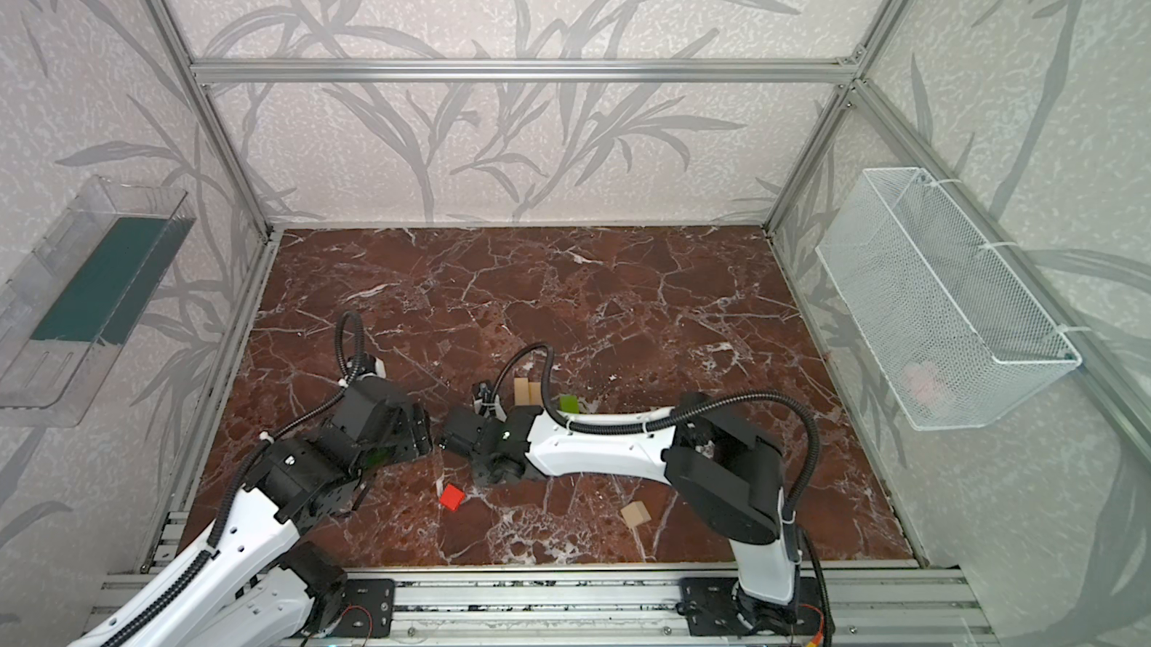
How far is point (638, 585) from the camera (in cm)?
78.5
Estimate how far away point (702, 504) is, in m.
0.491
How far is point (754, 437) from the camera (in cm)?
51.1
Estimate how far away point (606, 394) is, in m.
0.971
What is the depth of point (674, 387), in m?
0.982
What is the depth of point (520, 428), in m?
0.633
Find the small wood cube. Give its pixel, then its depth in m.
(636, 514), 0.826 m
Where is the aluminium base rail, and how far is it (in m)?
(543, 609), 0.765 m
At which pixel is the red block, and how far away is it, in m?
(451, 496), 0.849 m
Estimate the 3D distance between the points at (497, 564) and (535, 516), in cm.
8.9
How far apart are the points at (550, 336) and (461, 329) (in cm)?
17.8
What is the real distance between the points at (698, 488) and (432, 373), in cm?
60.3
